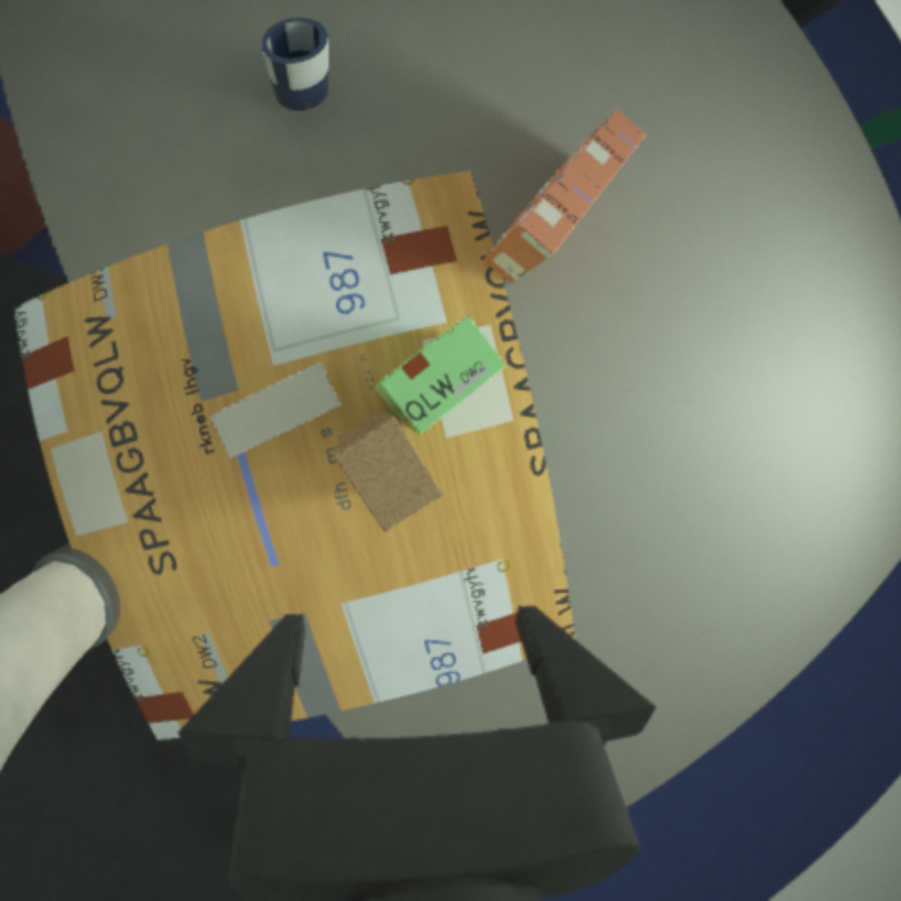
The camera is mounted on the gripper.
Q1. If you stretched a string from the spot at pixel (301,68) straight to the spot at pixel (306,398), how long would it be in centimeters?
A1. 25 centimeters

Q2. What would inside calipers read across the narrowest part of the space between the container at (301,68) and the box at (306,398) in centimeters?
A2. 22 centimeters

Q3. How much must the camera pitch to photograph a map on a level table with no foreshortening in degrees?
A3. 13 degrees

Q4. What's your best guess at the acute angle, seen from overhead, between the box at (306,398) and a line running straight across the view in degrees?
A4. 24 degrees

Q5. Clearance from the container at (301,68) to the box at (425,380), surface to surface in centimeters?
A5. 22 centimeters

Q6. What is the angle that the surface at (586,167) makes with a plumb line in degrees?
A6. 90 degrees

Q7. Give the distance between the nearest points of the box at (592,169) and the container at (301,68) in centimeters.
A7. 19 centimeters

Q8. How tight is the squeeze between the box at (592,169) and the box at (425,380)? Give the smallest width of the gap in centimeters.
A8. 7 centimeters

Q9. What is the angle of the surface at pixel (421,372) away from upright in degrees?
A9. 90 degrees

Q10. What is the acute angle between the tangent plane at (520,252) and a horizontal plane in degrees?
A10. 90 degrees

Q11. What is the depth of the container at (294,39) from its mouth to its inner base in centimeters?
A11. 7 centimeters

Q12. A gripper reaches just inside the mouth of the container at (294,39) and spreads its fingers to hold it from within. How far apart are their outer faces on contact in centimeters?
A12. 4 centimeters

